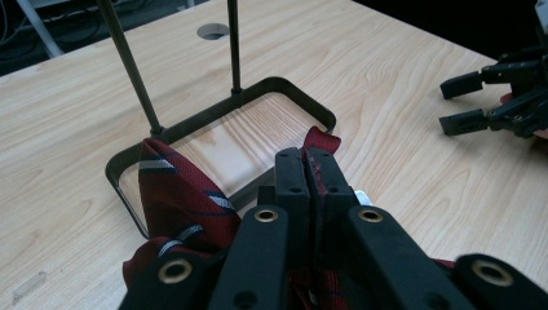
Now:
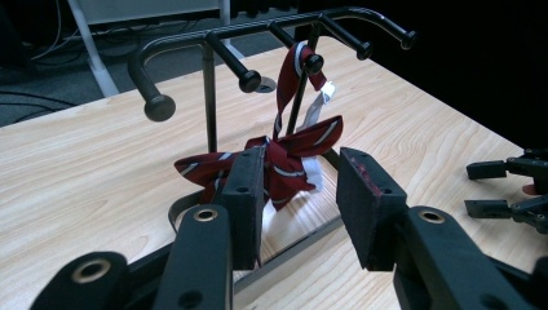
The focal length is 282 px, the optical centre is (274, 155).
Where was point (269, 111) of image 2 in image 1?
[223, 57]
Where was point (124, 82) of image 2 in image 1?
hidden
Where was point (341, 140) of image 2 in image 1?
[304, 76]
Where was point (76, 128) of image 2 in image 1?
[2, 99]
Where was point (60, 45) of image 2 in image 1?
[10, 38]
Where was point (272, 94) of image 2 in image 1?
[225, 40]
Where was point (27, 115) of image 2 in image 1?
out of view
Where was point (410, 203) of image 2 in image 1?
[382, 130]
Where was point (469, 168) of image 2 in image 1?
[444, 86]
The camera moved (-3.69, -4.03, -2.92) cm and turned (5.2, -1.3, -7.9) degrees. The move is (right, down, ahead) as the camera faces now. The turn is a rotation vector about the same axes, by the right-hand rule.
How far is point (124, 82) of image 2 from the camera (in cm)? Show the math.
Same point in image 1: hidden, so can't triangulate
Estimated depth ≈ 145.4 cm
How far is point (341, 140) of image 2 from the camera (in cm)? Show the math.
Same point in image 1: (304, 76)
Lens distortion: small
Without the rotation = (304, 76) rotated by (-5.2, 1.3, 7.9) degrees = (318, 108)
Disparity in y = 108 - 140 = -32 px
Pixels from centre = 108 - 155 = -47 px
Depth = (focal length · move down - pixels from centre · move ahead) / disparity = (282 · (-4.03) - (-47) · (-2.92)) / (-32) = (-1136.46 - 137.24) / (-32) = -1273.7 / (-32) = 39.8 cm
